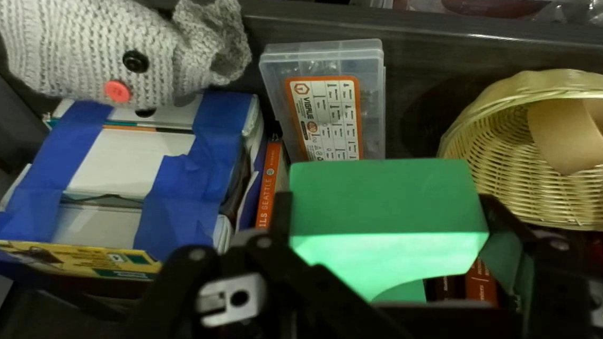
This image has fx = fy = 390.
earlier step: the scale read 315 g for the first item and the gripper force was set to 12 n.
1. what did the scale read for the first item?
315 g
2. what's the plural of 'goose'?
geese
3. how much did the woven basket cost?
i can't tell the basket's price from a photo.
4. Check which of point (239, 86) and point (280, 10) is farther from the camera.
point (239, 86)
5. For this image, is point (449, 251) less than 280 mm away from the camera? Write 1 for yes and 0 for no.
1
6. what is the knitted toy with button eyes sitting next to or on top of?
it's resting by the stack of things bound with blue tape.
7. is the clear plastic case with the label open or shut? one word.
shut
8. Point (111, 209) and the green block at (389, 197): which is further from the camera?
point (111, 209)
